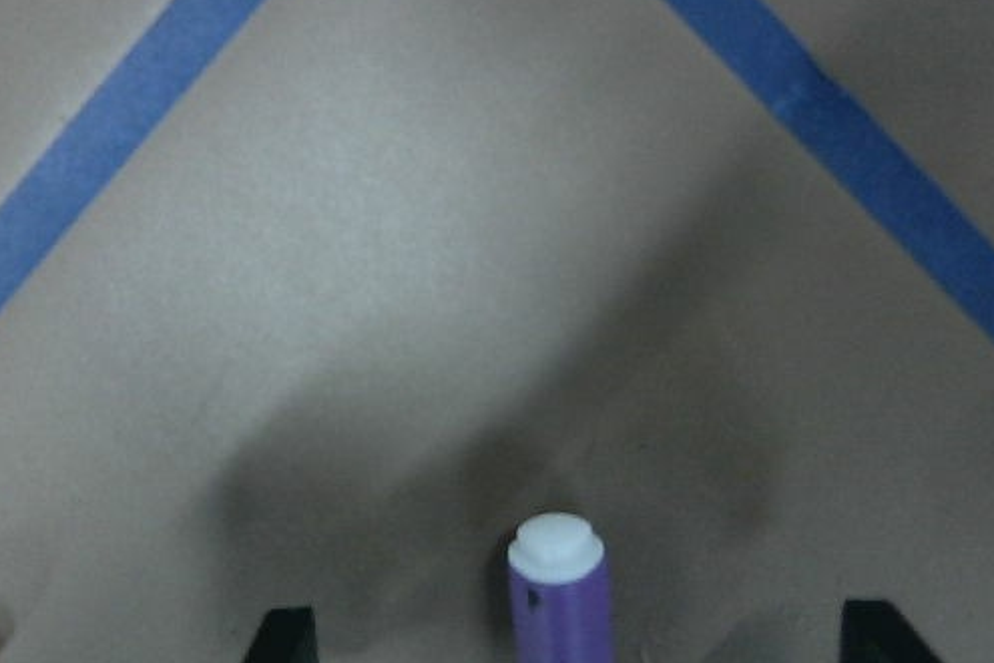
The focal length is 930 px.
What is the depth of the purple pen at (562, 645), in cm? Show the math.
True size ≈ 1.5 cm
Edges: (518, 648), (610, 642)
Size in the image = sqrt((610 - 518)^2 + (648 - 642)^2) = 92 px
Depth = focal length * true size / size in the image = 930 * 1.5 / 92 = 15.2 cm
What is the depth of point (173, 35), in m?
0.139
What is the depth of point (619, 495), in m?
0.155
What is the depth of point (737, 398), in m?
0.151
